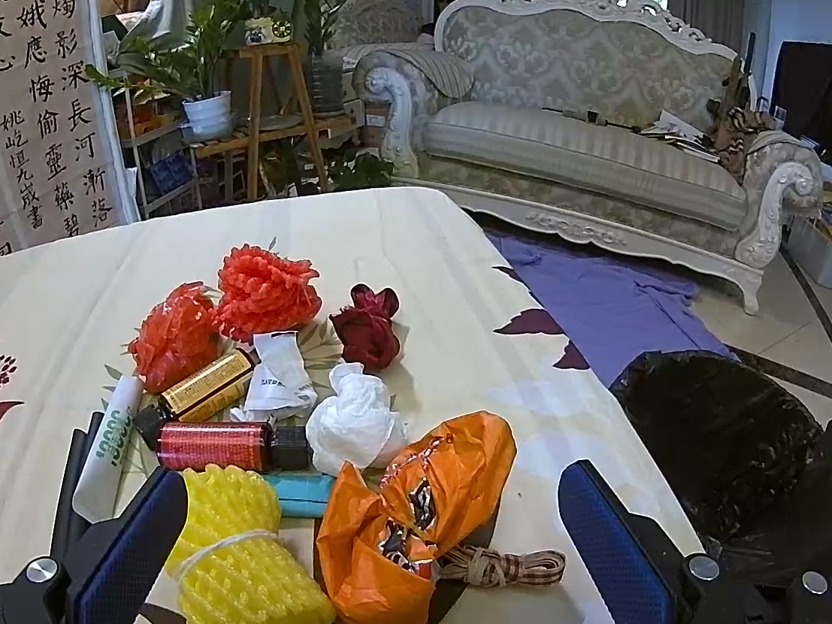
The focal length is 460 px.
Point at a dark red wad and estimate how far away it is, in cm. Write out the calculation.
Pixel: (369, 327)
Edges: (334, 329), (393, 328)
Apparent size = √((393 - 334)² + (329 - 328)²) = 59 px
True size ≈ 3.3 cm
Distance from the camera = focal length × true size / apparent size = 460 × 3.3 / 59 = 25.7 cm
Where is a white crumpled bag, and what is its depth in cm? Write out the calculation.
Pixel: (354, 417)
Edges: (306, 425), (392, 410)
Apparent size = √((392 - 306)² + (425 - 410)²) = 87 px
True size ≈ 3.7 cm
Distance from the camera = focal length × true size / apparent size = 460 × 3.7 / 87 = 19.6 cm
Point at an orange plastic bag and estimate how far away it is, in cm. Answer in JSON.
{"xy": [410, 515], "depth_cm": 15.2}
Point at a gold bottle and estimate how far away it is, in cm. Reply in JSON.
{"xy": [207, 381], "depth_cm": 22.7}
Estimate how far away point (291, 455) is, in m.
0.199
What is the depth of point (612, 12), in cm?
159.4
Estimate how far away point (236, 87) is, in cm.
126.1
